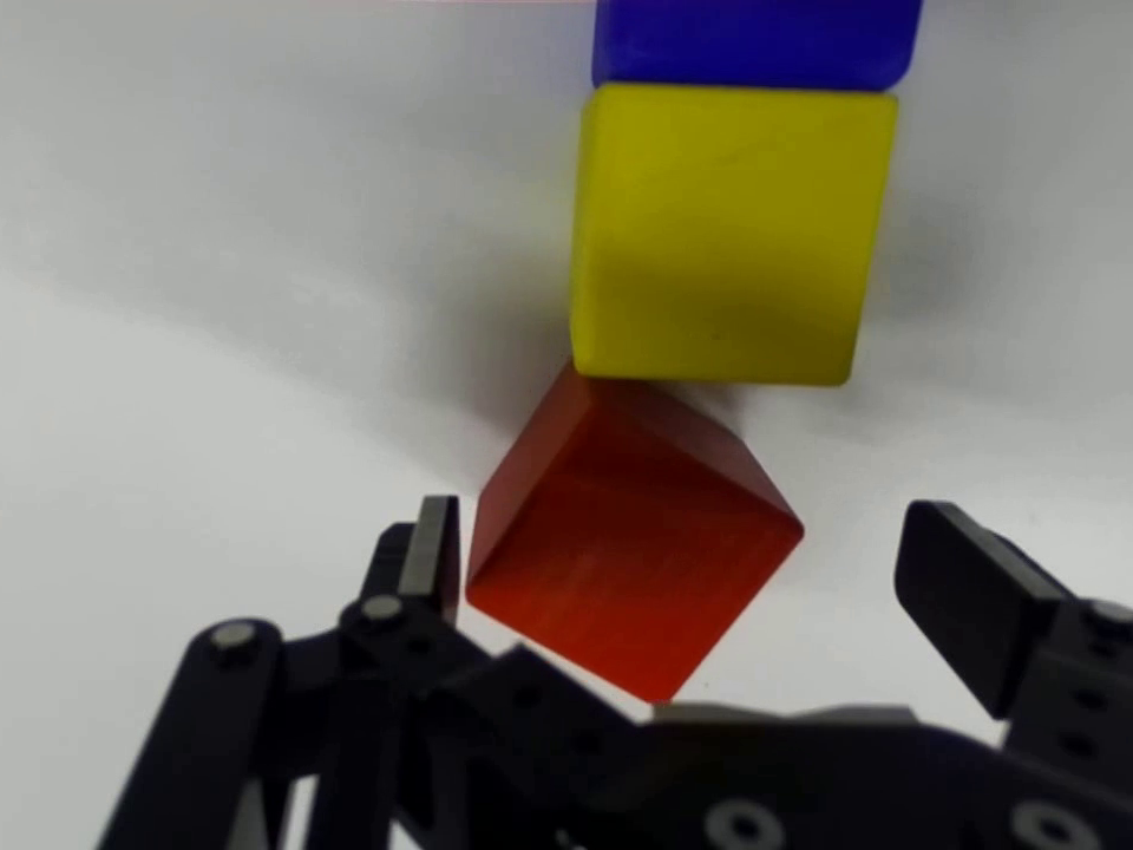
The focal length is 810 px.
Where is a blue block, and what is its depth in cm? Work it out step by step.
Position in the image: (691, 43)
Opposite edges: (595, 45), (912, 45)
Size in the image = 912 - 595 = 317 px
Physical size: about 5.0 cm
Depth = focal length * physical size / size in the image = 810 * 5.0 / 317 = 12.8 cm
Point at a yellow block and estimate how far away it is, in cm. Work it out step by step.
Position in the image: (733, 175)
Opposite edges: (726, 380), (738, 89)
Size in the image = sqrt((738 - 726)^2 + (380 - 89)^2) = 291 px
Physical size: about 4.9 cm
Depth = focal length * physical size / size in the image = 810 * 4.9 / 291 = 13.6 cm
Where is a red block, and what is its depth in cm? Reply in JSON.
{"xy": [639, 529], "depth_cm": 15.5}
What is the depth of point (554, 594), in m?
0.161
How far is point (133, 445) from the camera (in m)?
0.206
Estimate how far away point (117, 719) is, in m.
0.233
